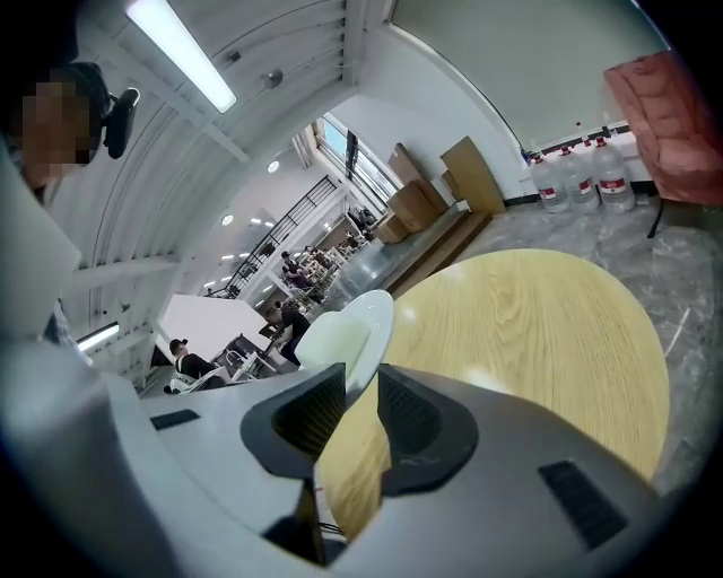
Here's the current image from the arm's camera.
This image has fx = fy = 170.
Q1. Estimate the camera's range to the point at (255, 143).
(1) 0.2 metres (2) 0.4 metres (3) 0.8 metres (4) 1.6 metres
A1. (4) 1.6 metres

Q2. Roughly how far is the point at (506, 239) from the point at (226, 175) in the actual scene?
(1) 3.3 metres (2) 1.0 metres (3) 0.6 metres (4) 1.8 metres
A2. (1) 3.3 metres

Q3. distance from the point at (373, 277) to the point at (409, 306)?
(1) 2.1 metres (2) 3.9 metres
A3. (1) 2.1 metres

